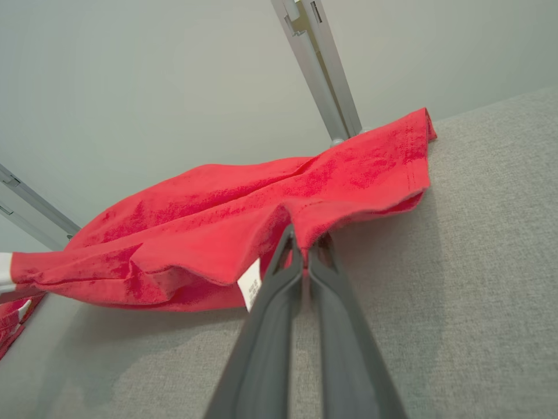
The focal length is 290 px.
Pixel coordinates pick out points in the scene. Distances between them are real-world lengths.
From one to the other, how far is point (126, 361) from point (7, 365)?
243 millimetres

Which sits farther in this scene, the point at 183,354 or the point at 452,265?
the point at 183,354

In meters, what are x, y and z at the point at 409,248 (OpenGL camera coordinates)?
(0.096, -0.029, -0.205)

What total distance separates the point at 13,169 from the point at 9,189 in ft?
0.216

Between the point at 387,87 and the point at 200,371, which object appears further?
the point at 387,87

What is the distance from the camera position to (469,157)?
0.243 meters

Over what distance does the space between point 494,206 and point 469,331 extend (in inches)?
3.85

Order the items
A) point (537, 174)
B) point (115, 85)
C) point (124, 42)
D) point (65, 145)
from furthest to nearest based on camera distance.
point (65, 145) → point (115, 85) → point (124, 42) → point (537, 174)

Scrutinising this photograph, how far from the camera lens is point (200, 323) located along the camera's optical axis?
0.249m

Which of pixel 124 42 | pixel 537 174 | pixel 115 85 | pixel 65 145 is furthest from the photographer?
pixel 65 145

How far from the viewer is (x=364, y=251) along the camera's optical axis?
22.2cm

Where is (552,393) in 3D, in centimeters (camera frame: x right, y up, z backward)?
(12.5, -8.4, -11.8)

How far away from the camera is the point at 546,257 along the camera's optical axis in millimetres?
157

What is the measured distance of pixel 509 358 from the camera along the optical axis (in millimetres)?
135

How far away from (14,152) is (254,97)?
2.519 feet

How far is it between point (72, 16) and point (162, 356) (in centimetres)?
68.7

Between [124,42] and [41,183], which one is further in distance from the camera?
[41,183]

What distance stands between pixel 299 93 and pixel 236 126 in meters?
0.168

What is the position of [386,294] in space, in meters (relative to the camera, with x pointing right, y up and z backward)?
(0.072, -0.057, -0.189)

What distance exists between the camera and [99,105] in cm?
70.3

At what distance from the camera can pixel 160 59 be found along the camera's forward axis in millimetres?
602

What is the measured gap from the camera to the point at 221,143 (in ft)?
2.338

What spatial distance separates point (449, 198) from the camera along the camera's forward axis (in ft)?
0.722
